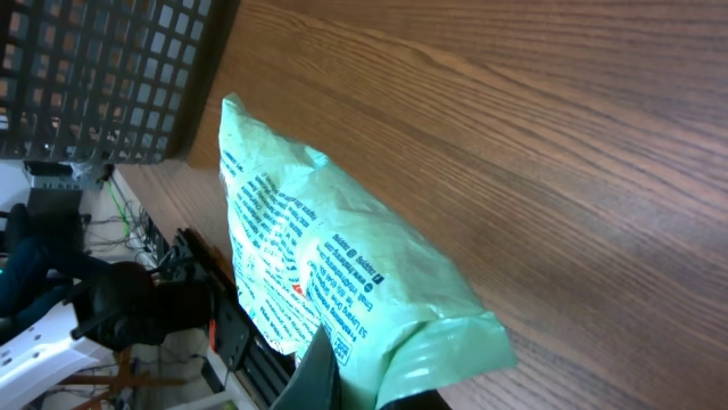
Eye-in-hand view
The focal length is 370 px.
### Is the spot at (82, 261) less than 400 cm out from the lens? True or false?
True

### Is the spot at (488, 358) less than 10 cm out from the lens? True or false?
True

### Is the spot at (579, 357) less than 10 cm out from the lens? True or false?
False

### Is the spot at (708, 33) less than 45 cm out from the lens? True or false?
True

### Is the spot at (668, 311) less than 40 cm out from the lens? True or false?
True

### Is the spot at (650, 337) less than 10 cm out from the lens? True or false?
False

